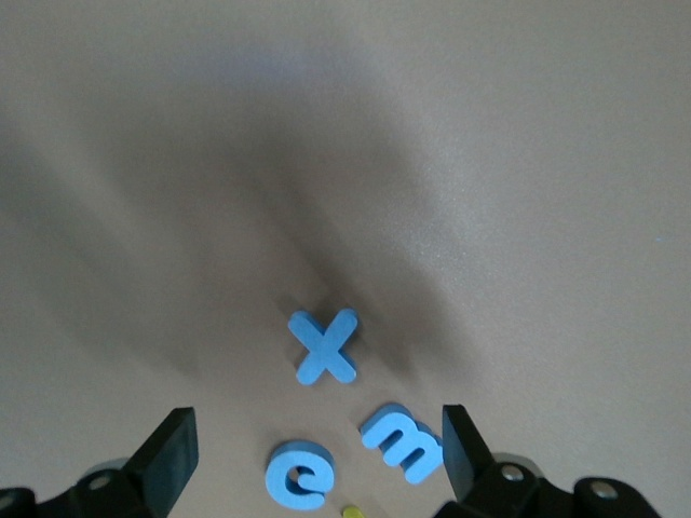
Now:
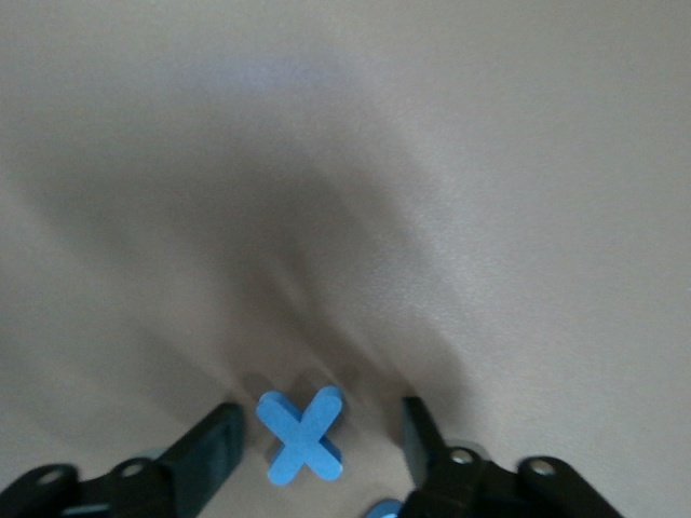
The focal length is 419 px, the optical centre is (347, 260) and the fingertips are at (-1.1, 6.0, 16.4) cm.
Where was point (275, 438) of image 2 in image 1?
[303, 347]
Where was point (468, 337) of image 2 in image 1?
[463, 273]
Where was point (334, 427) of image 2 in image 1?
[350, 341]
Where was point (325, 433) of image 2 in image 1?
[343, 345]
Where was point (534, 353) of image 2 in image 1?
[520, 288]
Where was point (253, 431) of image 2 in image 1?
[284, 342]
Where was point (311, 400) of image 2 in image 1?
[333, 319]
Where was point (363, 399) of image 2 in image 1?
[374, 319]
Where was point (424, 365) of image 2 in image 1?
[426, 295]
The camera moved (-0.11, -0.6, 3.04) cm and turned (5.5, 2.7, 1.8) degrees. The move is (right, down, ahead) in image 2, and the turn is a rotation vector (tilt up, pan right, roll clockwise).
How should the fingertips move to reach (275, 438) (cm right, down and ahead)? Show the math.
Same point in image 1: (303, 347)
Lens distortion: small
Without the rotation = (303, 347) rotated by (-5.5, -2.7, -1.8) degrees = (285, 392)
Parallax in y = 392 - 438 = -46 px
Pixels from centre = 392 - 260 = 132 px
Depth = (focal length × move down - pixels from centre × move ahead) / parallax = (419 × (-0.6) - 132 × 3.04) / (-46) = (-251.4 - 401.28) / (-46) = -652.68 / (-46) = 14.2 cm
Right of the camera = (x - centre x) × depth / focal length = (275 - 347) × 14.2 / 419 = -2.4 cm
Down from the camera = (y - centre y) × depth / focal length = (438 - 260) × 14.2 / 419 = 6.0 cm
Offset = (right, down, depth) - fingertips = (-2.4, 6.0, 14.2) - (-1.1, 6.0, 16.4) = (-1.3, 0.0, -2.2) cm
If I closed now, would that point be between the fingertips? yes
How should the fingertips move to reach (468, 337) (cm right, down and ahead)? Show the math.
Same point in image 1: (463, 273)
Lens distortion: small
Without the rotation = (463, 273) rotated by (-5.5, -2.7, -1.8) degrees = (444, 310)
Parallax in y = 310 - 337 = -27 px
Pixels from centre = 310 - 260 = 50 px
Depth = (focal length × move down - pixels from centre × move ahead) / parallax = (419 × (-0.6) - 50 × 3.04) / (-27) = (-251.4 - 152) / (-27) = -403.4 / (-27) = 14.9 cm
Right of the camera = (x - centre x) × depth / focal length = (468 - 347) × 14.9 / 419 = 4.3 cm
Down from the camera = (y - centre y) × depth / focal length = (337 - 260) × 14.9 / 419 = 2.7 cm
Offset = (right, down, depth) - fingertips = (4.3, 2.7, 14.9) - (-1.1, 6.0, 16.4) = (5.4, -3.3, -1.5) cm
If I closed now, would that point be between the fingertips? no
